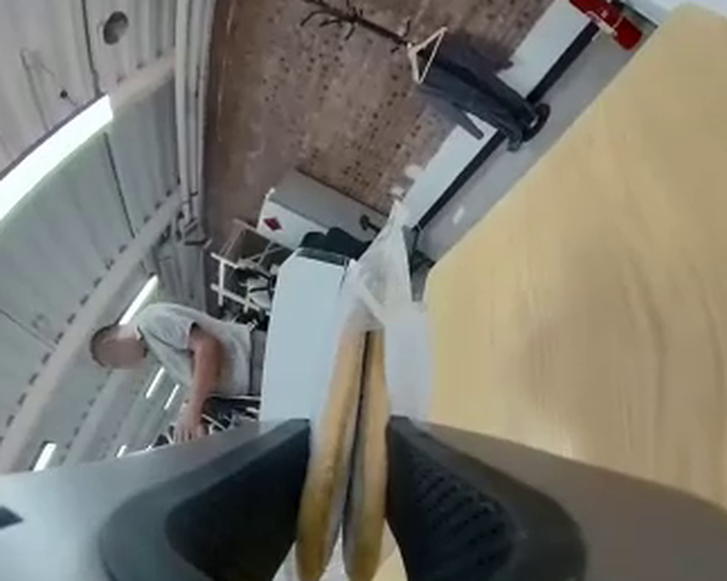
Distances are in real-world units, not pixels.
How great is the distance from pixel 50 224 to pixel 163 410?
3451mm

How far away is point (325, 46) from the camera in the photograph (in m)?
2.186

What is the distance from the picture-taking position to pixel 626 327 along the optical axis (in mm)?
226

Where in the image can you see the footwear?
(340, 428)

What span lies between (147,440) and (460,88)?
5.627m

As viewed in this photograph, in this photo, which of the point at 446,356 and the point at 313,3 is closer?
the point at 446,356

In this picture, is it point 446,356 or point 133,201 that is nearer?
point 446,356

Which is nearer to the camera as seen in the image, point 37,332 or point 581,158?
point 581,158

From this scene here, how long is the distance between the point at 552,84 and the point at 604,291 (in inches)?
96.82

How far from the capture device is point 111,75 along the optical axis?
1884 millimetres

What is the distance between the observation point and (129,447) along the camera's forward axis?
162.12 inches

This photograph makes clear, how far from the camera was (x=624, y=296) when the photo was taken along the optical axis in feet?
0.779

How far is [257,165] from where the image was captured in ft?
11.069

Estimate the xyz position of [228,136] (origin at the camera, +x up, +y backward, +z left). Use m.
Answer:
(1.577, -3.137, 1.396)

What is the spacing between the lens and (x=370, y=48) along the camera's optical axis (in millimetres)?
2129

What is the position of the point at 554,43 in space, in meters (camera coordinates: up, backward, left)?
(1.567, -1.722, -1.270)

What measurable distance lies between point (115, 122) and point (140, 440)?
4.253m

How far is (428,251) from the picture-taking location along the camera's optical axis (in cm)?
304.0
